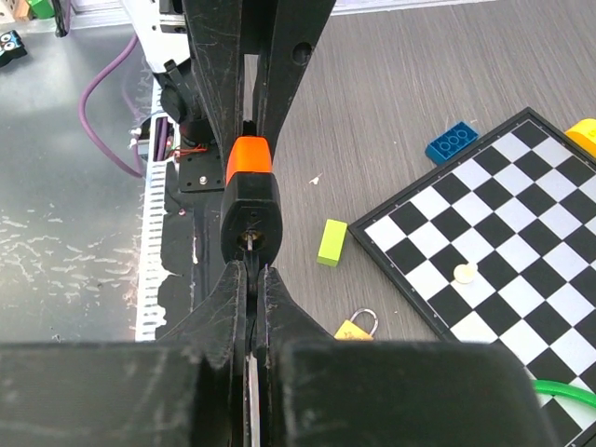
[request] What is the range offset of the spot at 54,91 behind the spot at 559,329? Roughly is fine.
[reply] The distance from the camera to the spot at 54,91 exceeds that to the spot at 559,329 by 0.16 m.
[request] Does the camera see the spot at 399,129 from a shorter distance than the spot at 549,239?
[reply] no
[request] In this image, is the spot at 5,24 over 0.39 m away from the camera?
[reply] yes
